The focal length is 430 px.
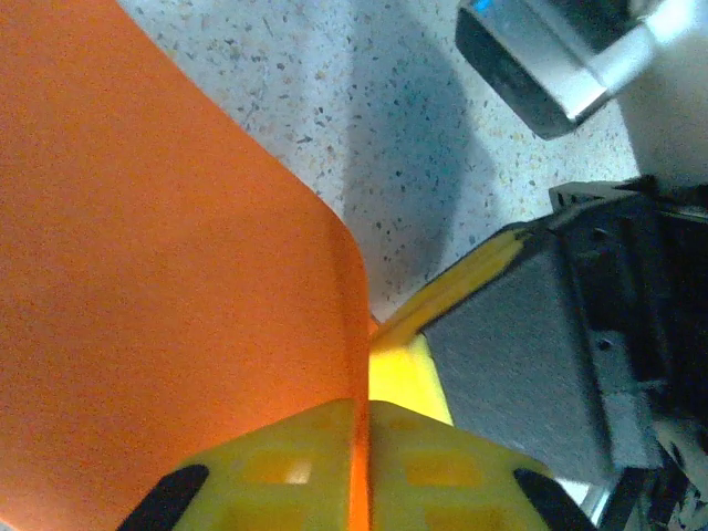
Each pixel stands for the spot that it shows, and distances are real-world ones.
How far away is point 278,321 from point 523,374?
0.068 m

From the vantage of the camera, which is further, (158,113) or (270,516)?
(158,113)

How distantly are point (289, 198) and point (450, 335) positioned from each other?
0.206 feet

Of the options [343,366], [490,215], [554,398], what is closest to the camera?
[554,398]

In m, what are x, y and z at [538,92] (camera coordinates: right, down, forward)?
(0.045, -0.042, 0.105)

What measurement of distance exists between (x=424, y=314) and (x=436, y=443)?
4.8 cm

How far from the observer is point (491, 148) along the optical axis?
0.185 m

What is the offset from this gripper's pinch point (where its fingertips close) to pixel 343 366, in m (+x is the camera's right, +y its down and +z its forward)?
(-0.005, -0.002, 0.045)

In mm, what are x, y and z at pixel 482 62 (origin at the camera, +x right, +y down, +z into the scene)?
(36, -56, 118)

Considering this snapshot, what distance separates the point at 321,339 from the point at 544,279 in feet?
0.226

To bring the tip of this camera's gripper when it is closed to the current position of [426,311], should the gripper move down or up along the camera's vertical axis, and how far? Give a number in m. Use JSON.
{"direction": "up", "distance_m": 0.022}

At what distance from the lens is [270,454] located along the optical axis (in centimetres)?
7.0

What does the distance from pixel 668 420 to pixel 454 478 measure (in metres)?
0.065

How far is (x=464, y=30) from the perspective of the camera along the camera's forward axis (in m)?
0.117

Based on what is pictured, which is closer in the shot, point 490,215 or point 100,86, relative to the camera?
point 100,86

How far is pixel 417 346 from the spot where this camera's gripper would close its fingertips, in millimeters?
23

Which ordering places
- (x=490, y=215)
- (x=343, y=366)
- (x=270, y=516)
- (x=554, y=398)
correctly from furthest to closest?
1. (x=490, y=215)
2. (x=343, y=366)
3. (x=554, y=398)
4. (x=270, y=516)

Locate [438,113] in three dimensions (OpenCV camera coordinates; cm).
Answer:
(3.3, -5.9, 16.7)

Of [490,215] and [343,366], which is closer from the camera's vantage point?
[343,366]

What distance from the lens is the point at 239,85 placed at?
0.402ft

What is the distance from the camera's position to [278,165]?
12.8 centimetres

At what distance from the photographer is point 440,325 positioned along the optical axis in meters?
0.100

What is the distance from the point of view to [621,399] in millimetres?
100

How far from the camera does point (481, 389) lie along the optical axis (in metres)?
0.101

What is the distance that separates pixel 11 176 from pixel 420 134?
0.409ft

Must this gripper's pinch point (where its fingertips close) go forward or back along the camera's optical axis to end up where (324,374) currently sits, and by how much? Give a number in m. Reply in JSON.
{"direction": "forward", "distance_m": 0.041}

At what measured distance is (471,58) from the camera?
0.123m
